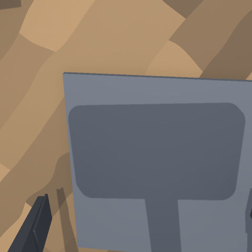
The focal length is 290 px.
**Tell me the distance from the viewpoint to the spot at pixel 100,83.
Options: 0.219 m | 0.114 m | 0.031 m | 0.059 m**
0.114 m

**camera to the spot at pixel 250,146 distance pls
Options: 0.118 m | 0.457 m | 0.232 m**
0.118 m

**Taking depth into account, what's the distance between the tile at 175,159 and the spot at pixel 100,83?
Options: 0.031 m | 0.046 m**
0.046 m

**In this picture, how far from the camera is the tile at 175,159?
Options: 0.647 m | 0.216 m | 0.125 m | 0.374 m**
0.125 m

